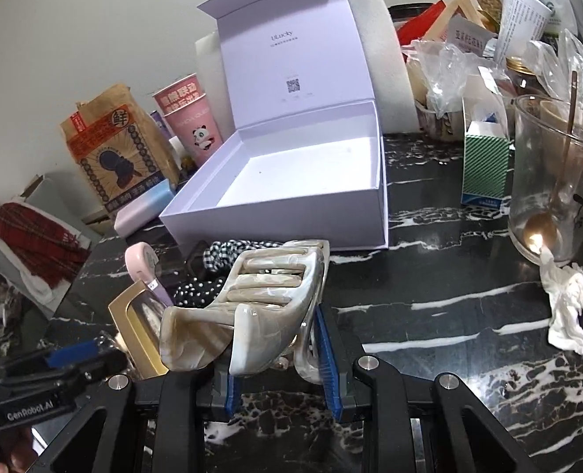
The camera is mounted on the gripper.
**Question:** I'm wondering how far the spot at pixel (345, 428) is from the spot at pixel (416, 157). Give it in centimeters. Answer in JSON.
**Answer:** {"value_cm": 29.9}

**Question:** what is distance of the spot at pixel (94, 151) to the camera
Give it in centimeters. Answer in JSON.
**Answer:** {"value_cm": 37.8}

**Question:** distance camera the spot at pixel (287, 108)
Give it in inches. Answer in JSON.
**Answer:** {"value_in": 14.8}

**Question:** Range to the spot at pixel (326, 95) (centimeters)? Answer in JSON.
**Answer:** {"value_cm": 34.9}

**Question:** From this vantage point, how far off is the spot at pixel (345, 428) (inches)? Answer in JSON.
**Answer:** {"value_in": 4.9}

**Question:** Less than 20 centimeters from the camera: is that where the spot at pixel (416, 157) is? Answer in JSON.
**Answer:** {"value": false}

